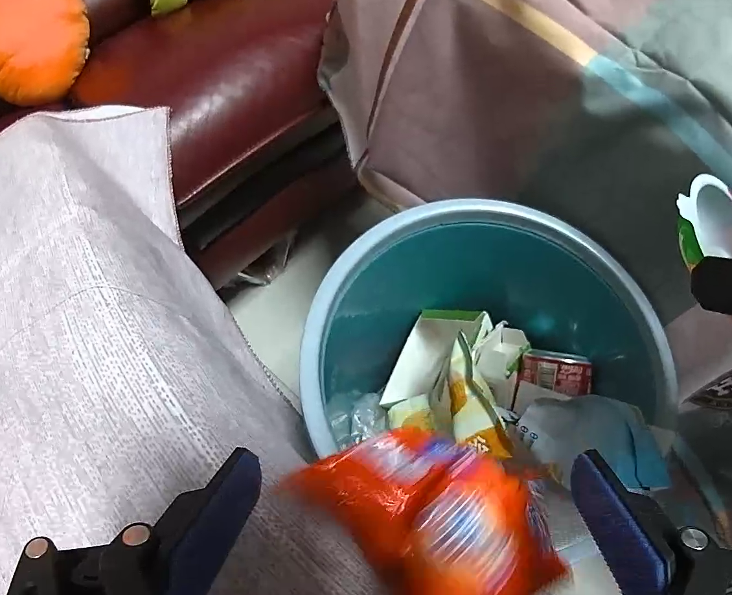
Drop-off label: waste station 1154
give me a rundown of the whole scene A round teal bin holding cartons, wrappers and a can sits on the floor between draped fabrics, with a dark red sofa behind it. A blurry orange-red packet is in front of the bin, between the dark gripper fingers. An orange cushion is on the sofa at the top left.
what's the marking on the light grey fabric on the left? It has rows of fine, print-like broken lines.
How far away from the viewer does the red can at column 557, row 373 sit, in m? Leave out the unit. 0.259
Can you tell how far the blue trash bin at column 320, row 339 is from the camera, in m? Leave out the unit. 0.207
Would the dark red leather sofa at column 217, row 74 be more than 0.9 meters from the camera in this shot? no
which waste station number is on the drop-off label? It's waste station 1154.
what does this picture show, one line A gripper's view of a bright orange-red packet by a round bin of rubbish, with a sofa and draped fabric around it.
